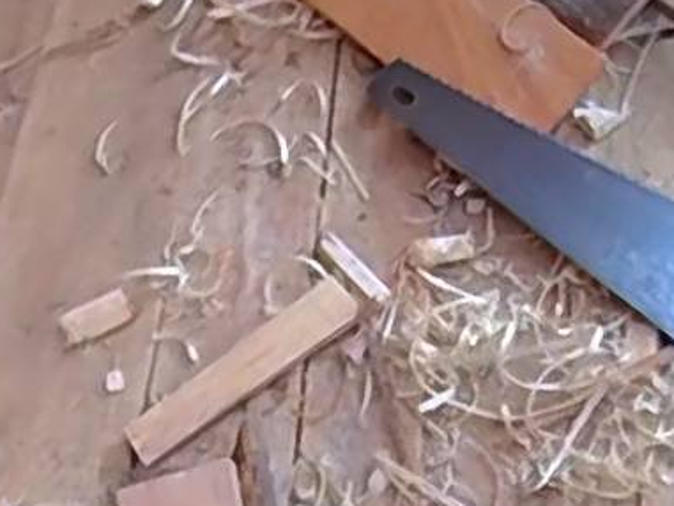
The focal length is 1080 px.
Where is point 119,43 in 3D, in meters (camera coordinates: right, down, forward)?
(-0.154, -0.149, 0.773)

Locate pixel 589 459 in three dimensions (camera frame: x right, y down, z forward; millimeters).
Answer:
(140, 114, 597)

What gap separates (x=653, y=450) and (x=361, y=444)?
163 mm

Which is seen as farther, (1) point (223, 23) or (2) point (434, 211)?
(1) point (223, 23)

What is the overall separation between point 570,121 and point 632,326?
0.149 meters

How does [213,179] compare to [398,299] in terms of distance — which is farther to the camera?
[213,179]

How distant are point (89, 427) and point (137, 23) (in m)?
0.296

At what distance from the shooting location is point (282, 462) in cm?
61.8

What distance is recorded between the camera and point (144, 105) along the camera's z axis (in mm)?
745

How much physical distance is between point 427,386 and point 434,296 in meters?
0.058

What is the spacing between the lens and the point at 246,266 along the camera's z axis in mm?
682

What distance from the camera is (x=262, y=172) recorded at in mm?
710

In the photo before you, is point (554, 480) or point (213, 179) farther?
point (213, 179)

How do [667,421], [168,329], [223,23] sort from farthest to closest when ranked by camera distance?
[223,23] > [168,329] > [667,421]

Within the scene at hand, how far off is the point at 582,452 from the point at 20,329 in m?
0.346

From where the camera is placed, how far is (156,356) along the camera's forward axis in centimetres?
65.7

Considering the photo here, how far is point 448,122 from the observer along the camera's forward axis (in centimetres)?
68.3

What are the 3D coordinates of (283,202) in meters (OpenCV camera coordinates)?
(-0.034, -0.033, 0.699)

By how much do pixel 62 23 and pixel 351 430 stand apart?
37.5 cm

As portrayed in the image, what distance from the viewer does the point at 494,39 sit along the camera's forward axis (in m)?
0.704

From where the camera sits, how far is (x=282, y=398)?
2.104 ft

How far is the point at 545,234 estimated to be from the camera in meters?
0.647

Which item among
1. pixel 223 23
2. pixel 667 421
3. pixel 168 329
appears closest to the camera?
pixel 667 421
